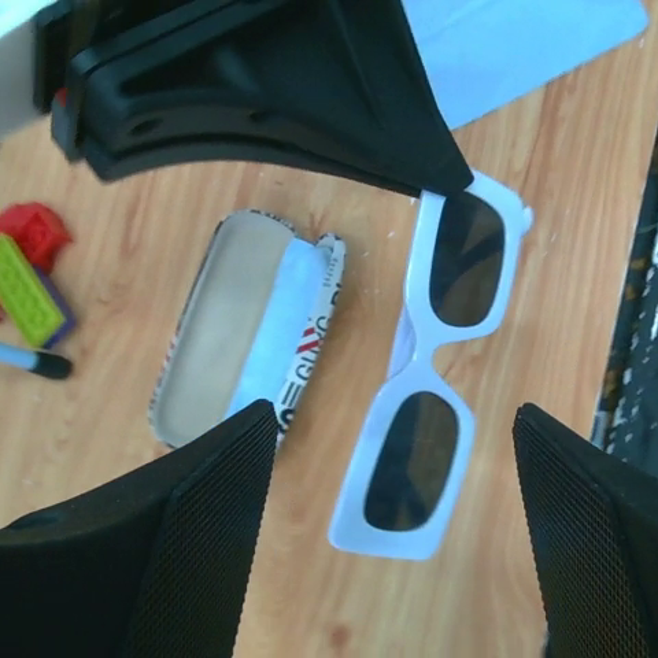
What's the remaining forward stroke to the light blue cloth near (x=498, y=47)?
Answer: Estimated 0.308 meters.
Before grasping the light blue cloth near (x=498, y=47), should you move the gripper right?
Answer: yes
